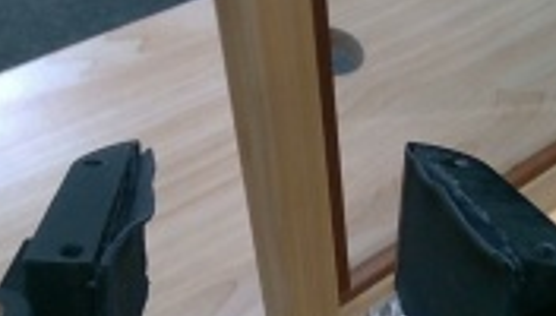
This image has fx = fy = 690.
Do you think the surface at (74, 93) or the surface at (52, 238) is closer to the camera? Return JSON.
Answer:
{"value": "surface at (52, 238)"}
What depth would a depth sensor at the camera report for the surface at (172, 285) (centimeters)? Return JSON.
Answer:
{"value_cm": 30}
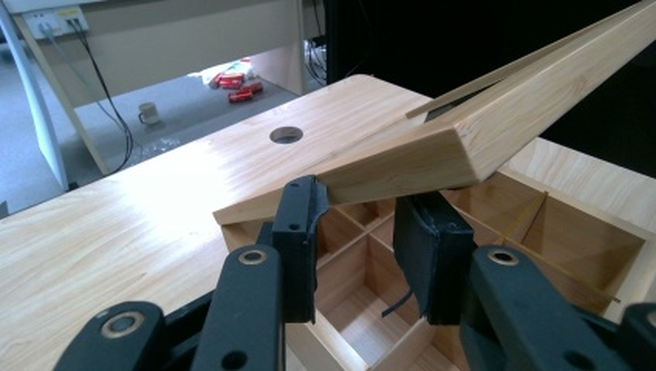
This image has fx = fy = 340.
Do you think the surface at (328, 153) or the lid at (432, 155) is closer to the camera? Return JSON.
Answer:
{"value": "lid at (432, 155)"}
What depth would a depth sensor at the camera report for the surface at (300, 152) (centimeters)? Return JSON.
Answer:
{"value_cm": 46}
